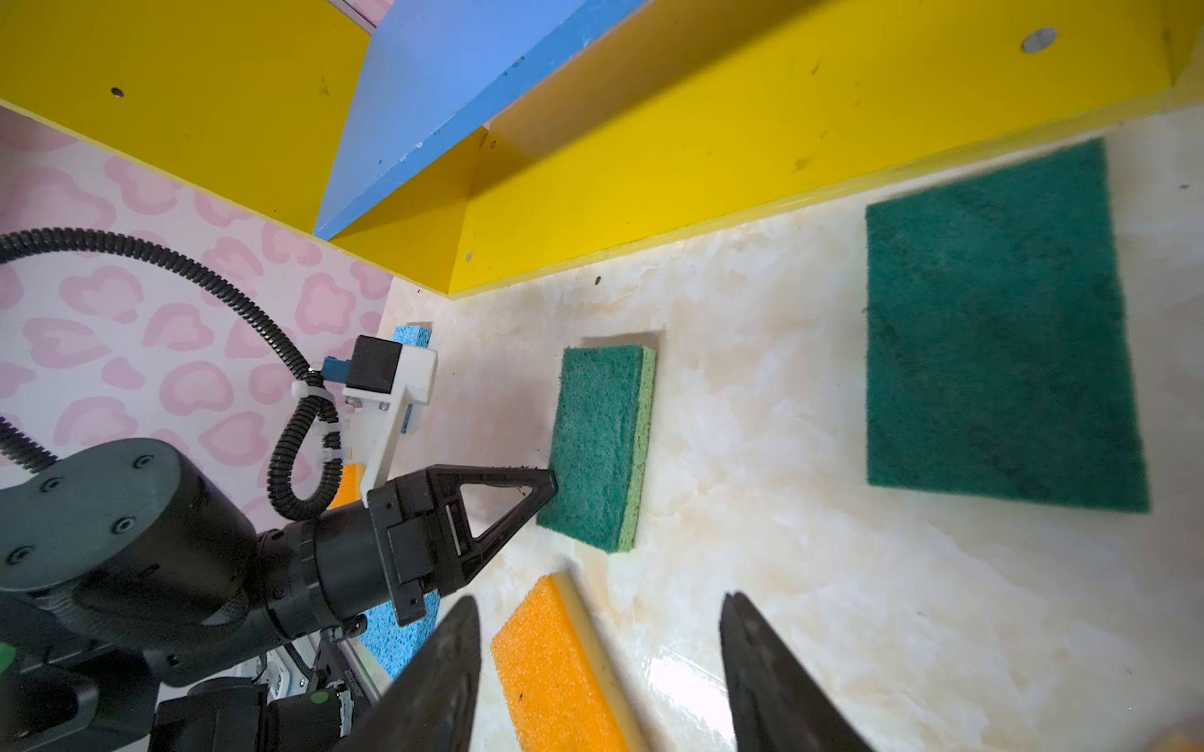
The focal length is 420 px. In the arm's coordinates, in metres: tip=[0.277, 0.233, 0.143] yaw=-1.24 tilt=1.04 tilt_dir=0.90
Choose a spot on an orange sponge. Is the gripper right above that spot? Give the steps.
Orange sponge: at (553, 669)
Going straight down, the gripper lands at: (799, 580)
Error right in the image ≈ -0.136 m
Error up in the image ≈ -0.049 m
Image right, in the arm's axes = (cos(yaw), sin(yaw)) = (cos(-1.24), sin(-1.24)) = (0.325, -0.946)
Image up, in the arm's axes = (-sin(yaw), cos(yaw)) = (0.946, 0.325)
Move = error right * image right + error up * image up = -0.136 * (0.325, -0.946) + (-0.049) * (0.946, 0.325) = (-0.091, 0.113) m
Target = tip + move = (0.277, 0.233) + (-0.091, 0.113) = (0.186, 0.346) m
Distance to move = sqrt((-0.091)^2 + 0.113^2) = 0.145 m
Lined up (within 0.02 m)? 0.145 >= 0.02, so no
